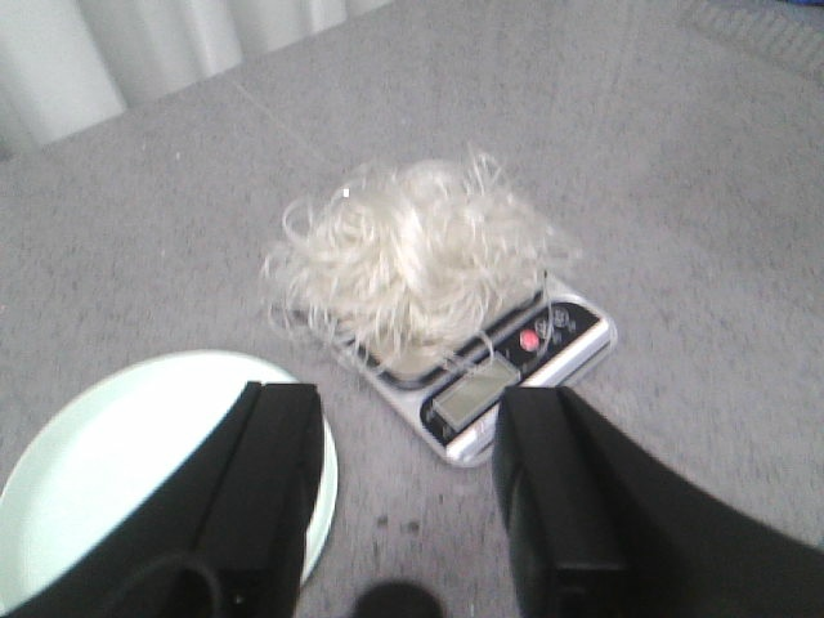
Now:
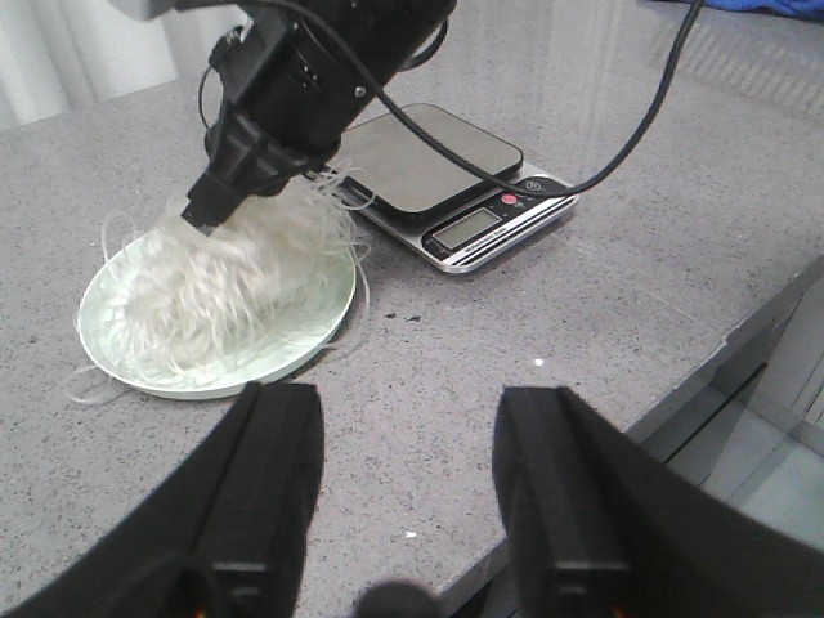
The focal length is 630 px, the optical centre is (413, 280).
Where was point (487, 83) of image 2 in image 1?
[500, 121]
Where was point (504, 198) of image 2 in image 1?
[523, 339]
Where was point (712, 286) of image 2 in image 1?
[782, 477]
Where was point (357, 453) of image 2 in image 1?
out of view
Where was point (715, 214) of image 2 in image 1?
[782, 350]
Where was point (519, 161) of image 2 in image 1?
[542, 284]
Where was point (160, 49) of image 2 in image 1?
[103, 80]
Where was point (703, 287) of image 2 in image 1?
[771, 478]
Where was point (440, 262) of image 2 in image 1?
[444, 449]
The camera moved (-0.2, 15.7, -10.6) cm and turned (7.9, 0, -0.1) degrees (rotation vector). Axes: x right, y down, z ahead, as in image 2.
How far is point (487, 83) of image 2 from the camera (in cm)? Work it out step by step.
In image 1: (500, 121)
Lens distortion: small
Corrected for the turn = (500, 121) rotated by (-7.9, 0, 0.1) degrees = (498, 211)
Parallax in y = 211 − 83 = 128 px
Pixels from centre = 211 − 280 = -69 px
Depth = (focal length × move down − pixels from centre × move ahead) ÷ parallax = (630 × 15.7 − (-69) × (-10.6)) ÷ 128 = (9891 − 731.4) ÷ 128 = 9159.6 ÷ 128 = 71.6 cm
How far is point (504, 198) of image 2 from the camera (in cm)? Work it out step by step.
In image 1: (523, 339)
Lens distortion: small
Corrected for the turn = (523, 339) rotated by (-7.9, 0, 0.1) degrees = (525, 429)
Parallax in y = 429 − 198 = 231 px
Pixels from centre = 429 − 280 = 149 px
Depth = (focal length × move down − pixels from centre × move ahead) ÷ parallax = (630 × 15.7 − 149 × (-10.6)) ÷ 231 = (9891 − (-1579.4)) ÷ 231 = 11470.4 ÷ 231 = 49.7 cm
